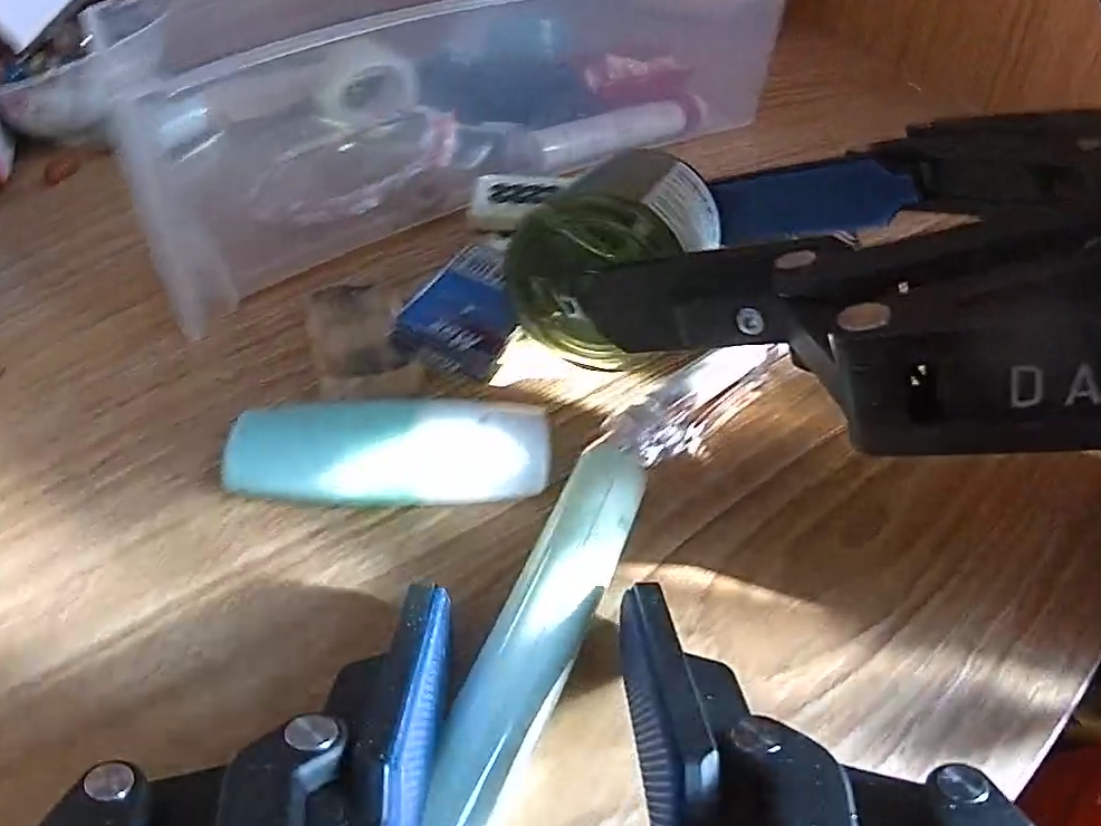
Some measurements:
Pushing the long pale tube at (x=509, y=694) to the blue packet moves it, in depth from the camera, farther
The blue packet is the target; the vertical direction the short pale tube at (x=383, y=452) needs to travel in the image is up.
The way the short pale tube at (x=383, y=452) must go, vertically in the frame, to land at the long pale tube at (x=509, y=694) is down.
